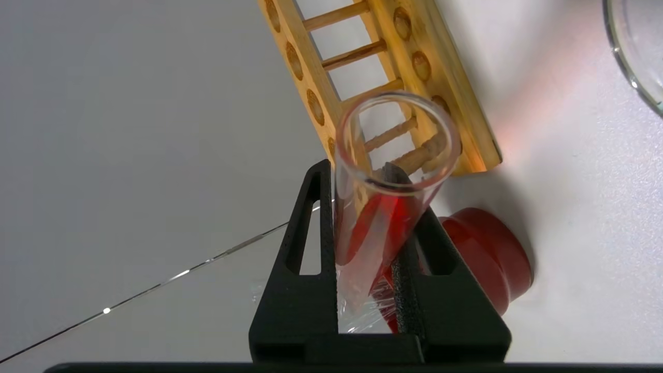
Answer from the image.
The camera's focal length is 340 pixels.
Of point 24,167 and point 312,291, point 24,167 is higher.
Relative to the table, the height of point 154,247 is 261 millimeters.
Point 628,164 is 0 millimeters above the table.
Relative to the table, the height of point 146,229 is 260 millimeters.
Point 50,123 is 297 millimeters above the table.
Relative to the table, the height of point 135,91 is 208 millimeters.
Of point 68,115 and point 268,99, point 268,99 is lower.
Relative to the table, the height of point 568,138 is 0 millimeters.
